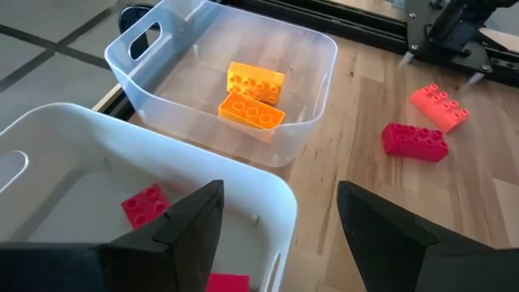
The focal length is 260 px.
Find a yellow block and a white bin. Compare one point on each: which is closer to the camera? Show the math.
Yellow block: pixel (255, 81), depth ≈ 29.2 cm
White bin: pixel (242, 175), depth ≈ 17.9 cm
Compare the depths: 17.9 < 29.2
Closer: white bin
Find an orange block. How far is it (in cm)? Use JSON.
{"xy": [252, 111], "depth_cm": 27.5}
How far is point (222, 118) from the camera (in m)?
0.218
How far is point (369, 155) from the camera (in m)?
0.290
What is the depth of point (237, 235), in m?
0.219
